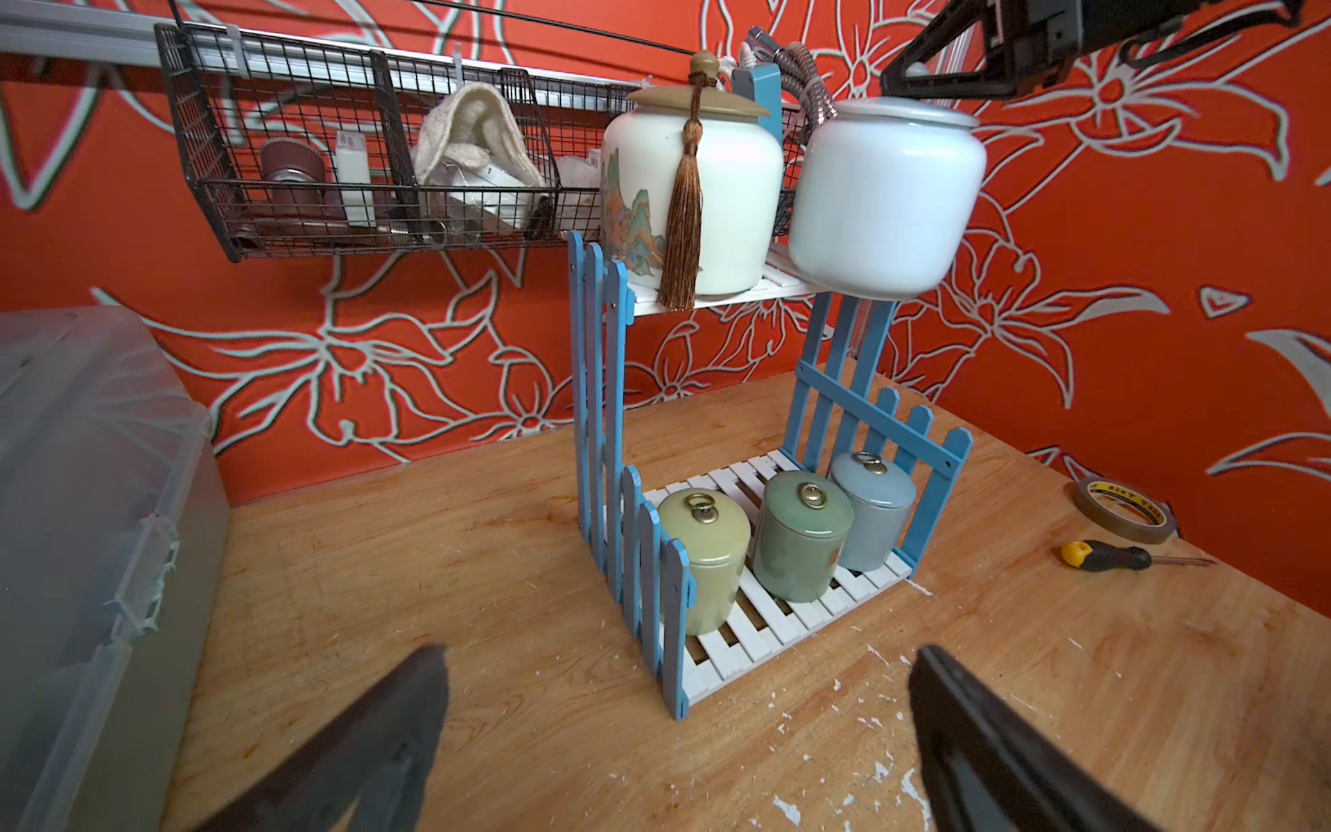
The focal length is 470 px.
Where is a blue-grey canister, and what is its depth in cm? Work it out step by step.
Location: (875, 483)
Endpoints: (870, 453), (882, 565)
Span in pixels = sqrt((882 - 870)^2 + (565 - 453)^2) = 113 px
Real span ≈ 10.7 cm
Depth = focal length * real span / span in pixels = 470 * 10.7 / 113 = 44.5 cm
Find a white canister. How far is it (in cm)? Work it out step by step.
Location: (894, 160)
Endpoints: (800, 177), (968, 219)
Span in pixels = sqrt((968 - 800)^2 + (219 - 177)^2) = 173 px
Real span ≈ 11.2 cm
Depth = focal length * real span / span in pixels = 470 * 11.2 / 173 = 30.4 cm
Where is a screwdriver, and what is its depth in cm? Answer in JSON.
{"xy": [1088, 556], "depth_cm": 51.1}
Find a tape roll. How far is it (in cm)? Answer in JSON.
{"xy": [1148, 532], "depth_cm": 56.4}
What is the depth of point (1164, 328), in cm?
61.8
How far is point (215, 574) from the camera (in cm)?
40.1
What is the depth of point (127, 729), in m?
0.255
